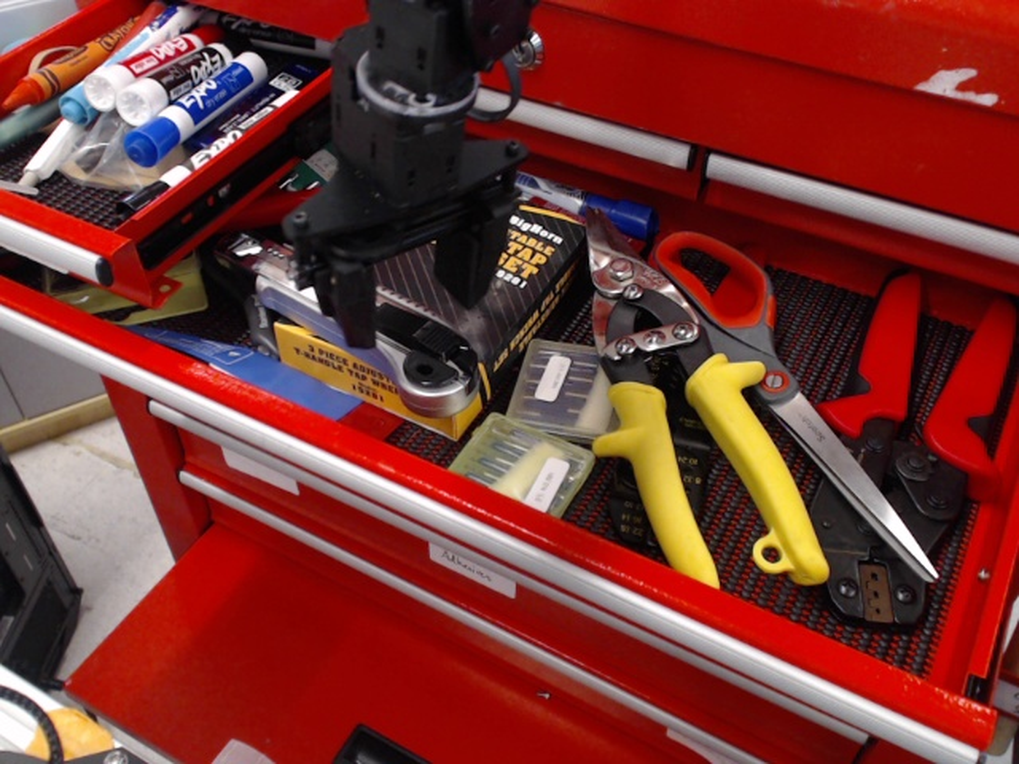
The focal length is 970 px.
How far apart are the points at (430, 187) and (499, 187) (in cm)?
4.1
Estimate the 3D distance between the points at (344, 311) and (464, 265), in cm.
6.3
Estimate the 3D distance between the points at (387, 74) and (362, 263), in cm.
6.8
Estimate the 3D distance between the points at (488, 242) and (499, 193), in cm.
1.9
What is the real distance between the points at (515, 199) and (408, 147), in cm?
7.5
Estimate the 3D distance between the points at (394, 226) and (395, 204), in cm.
2.5
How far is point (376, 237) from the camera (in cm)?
35.6
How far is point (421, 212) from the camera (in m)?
0.34
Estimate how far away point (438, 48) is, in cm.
29.0
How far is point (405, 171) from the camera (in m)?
0.33
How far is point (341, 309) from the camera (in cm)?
35.5
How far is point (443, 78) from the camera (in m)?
0.30
